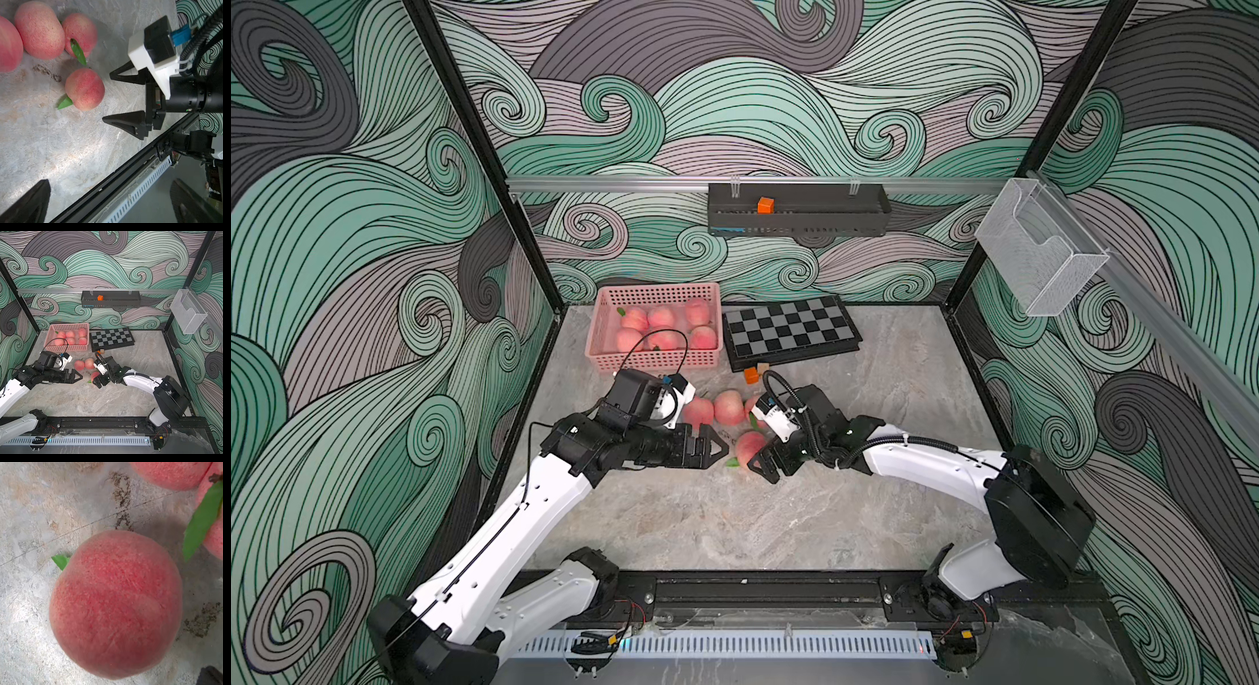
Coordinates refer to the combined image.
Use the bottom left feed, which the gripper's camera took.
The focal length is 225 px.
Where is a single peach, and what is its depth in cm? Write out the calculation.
Position in the image: (115, 603)
Endpoints: (64, 569), (173, 640)
Size in the image = sqrt((173 - 64)^2 + (640 - 569)^2) = 130 px
Actual size ≈ 6.5 cm
Distance from the camera = focal length * actual size / size in the image = 225 * 6.5 / 130 = 11.2 cm
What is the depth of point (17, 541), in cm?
20.5
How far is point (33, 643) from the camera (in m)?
0.184
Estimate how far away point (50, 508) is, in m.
0.202
